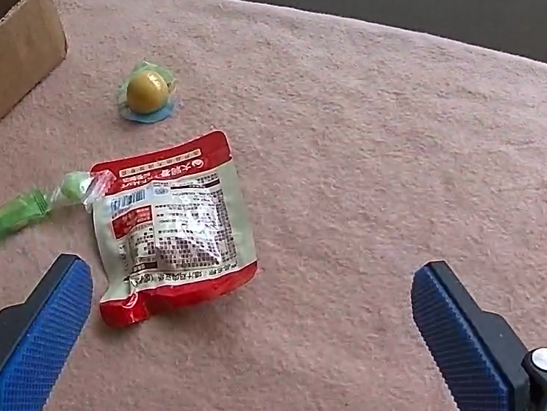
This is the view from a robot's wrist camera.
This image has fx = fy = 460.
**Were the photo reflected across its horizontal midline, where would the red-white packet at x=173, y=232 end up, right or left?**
Left

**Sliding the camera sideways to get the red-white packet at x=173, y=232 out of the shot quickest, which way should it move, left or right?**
Right

